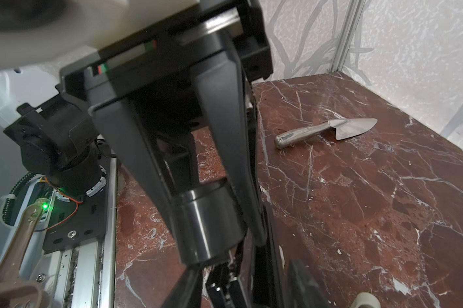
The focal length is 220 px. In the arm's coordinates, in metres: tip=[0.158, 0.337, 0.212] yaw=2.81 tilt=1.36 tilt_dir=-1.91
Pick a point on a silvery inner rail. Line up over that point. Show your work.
Silvery inner rail: pixel (228, 294)
Going straight down, the gripper lands at: (240, 269)
Gap right in the image ≈ -0.005 m
Gap up in the image ≈ -0.009 m
Image right, in the arm's axes = (cos(yaw), sin(yaw)) = (cos(2.81), sin(2.81)) = (-0.946, 0.326)
Image up, in the arm's axes = (-sin(yaw), cos(yaw)) = (-0.326, -0.946)
Move = gap right × image right + gap up × image up = -0.005 × (-0.946, 0.326) + (-0.009) × (-0.326, -0.946) = (0.008, 0.007) m
Goal = tip + move = (0.158, 0.337) + (0.008, 0.007) = (0.166, 0.344) m
Distance to move = √(0.008² + 0.007²) = 0.011 m
Lined up before moving (within 0.02 m)? 0.011 < 0.02, so yes
